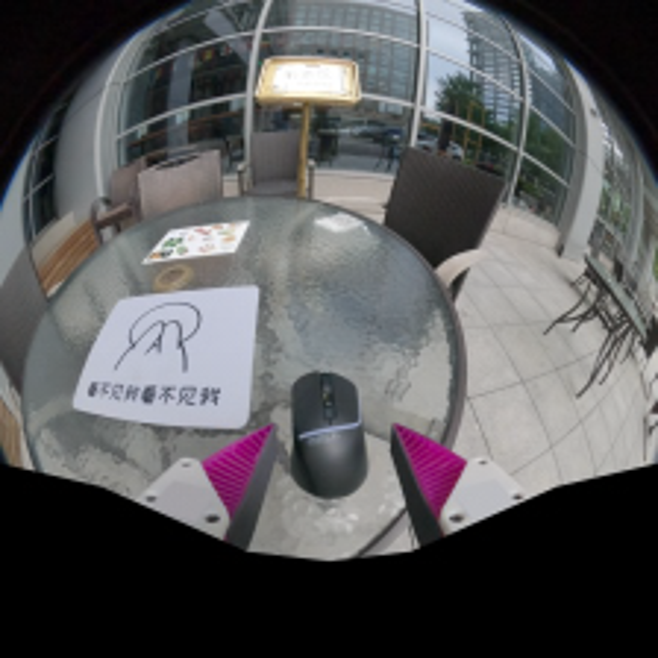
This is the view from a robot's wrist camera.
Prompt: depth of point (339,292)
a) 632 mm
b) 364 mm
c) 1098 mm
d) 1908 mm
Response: b

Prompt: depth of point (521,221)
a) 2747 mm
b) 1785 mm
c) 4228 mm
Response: a

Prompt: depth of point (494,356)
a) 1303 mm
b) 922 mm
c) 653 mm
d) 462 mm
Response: a

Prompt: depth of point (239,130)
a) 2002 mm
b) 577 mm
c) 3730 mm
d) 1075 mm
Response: a

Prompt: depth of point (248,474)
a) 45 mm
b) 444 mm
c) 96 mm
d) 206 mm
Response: c

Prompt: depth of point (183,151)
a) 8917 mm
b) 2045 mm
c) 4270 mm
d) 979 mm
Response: b

